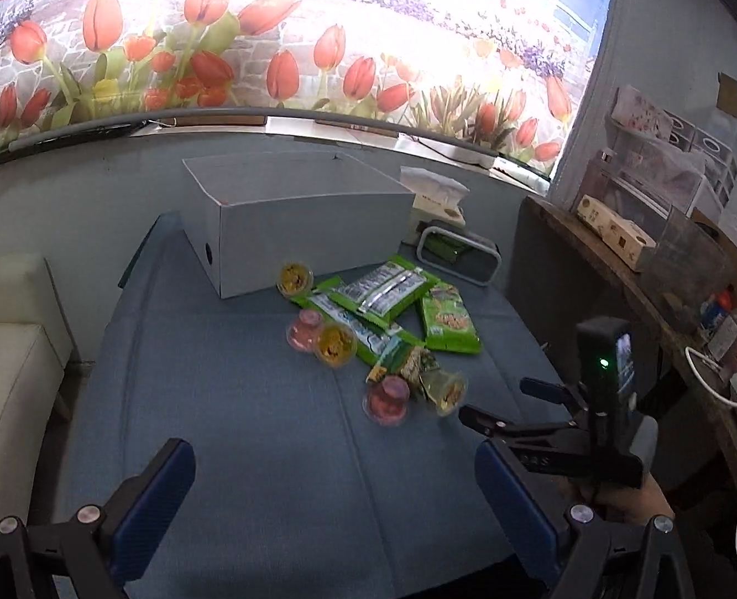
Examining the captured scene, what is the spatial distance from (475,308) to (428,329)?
133mm

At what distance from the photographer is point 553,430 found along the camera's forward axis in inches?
8.61

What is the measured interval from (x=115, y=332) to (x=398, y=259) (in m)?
0.387

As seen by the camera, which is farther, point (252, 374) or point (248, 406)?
point (252, 374)

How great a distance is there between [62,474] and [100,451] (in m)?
0.759

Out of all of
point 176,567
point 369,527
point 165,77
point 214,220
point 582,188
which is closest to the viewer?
point 176,567

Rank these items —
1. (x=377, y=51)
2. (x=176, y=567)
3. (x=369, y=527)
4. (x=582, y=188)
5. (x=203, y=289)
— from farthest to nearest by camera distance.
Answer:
(x=582, y=188) > (x=377, y=51) > (x=203, y=289) > (x=369, y=527) > (x=176, y=567)

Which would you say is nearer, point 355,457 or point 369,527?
point 369,527

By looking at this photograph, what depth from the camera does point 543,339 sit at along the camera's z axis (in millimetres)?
1301

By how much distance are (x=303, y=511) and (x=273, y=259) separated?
11.03 inches

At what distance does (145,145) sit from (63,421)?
2.672 ft

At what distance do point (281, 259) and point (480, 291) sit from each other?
0.328 metres

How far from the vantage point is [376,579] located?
0.185m

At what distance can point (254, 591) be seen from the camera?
0.157m

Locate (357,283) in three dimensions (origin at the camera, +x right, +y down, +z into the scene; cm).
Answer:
(-1.3, -1.9, 41.0)

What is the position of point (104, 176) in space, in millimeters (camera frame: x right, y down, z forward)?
(-536, -282, 518)

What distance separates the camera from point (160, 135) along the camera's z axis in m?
0.523

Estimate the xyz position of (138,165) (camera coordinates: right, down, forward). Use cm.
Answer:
(-45.4, -29.1, 53.9)

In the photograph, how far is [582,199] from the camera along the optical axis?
80.6cm

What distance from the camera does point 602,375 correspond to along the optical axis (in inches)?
7.27

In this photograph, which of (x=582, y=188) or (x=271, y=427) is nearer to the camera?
(x=271, y=427)

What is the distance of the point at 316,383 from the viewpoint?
31.9 centimetres

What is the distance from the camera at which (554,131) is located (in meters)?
0.751
